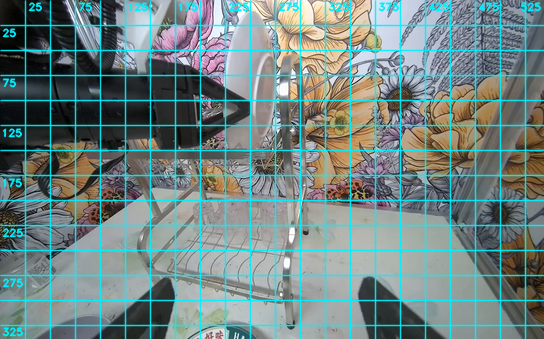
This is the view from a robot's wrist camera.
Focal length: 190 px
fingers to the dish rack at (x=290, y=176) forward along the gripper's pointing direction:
192 mm.
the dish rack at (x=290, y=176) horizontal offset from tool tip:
Right 38 mm.
